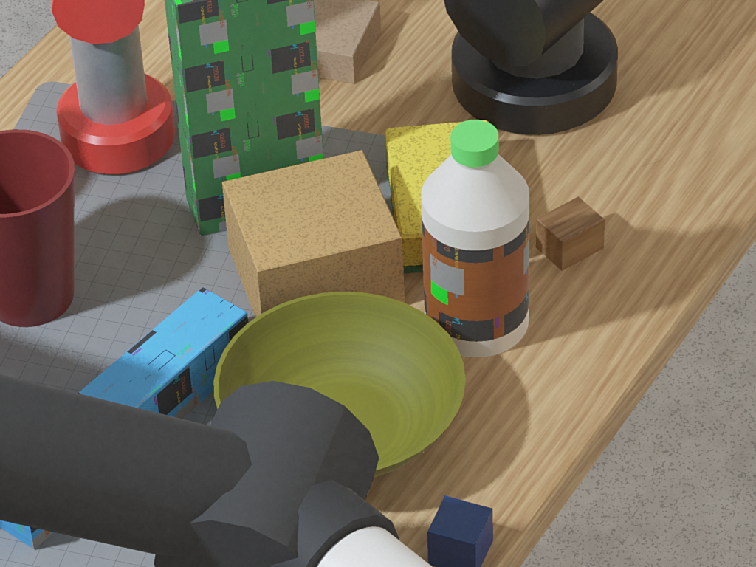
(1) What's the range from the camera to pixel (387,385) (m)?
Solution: Estimated at 1.8 metres.
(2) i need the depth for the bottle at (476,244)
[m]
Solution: Depth: 1.8 metres.
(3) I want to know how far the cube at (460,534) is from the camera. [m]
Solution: That's 1.7 metres.
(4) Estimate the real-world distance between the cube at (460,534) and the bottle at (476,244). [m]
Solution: That's roughly 0.2 metres.
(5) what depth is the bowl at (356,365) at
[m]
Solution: Estimated at 1.8 metres.
